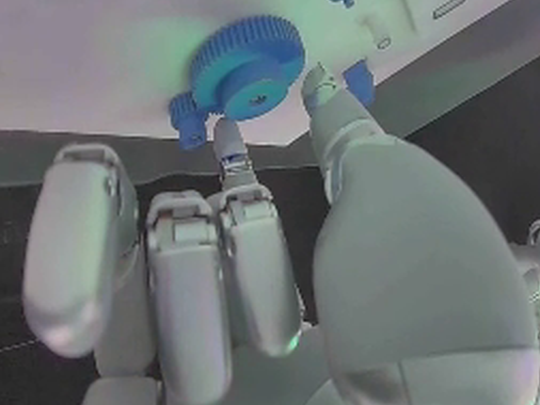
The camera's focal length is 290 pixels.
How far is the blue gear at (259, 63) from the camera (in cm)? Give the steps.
Actual span ≈ 5.7 cm
Endpoints: (191, 87), (304, 49)
Span in the image = √((304 − 191)² + (87 − 49)²) = 119 px
Depth = focal length × actual span / span in the image = 290 × 5.7 / 119 = 13.9 cm
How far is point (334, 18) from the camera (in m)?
0.148
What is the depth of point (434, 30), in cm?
19.3
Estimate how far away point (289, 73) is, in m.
0.150
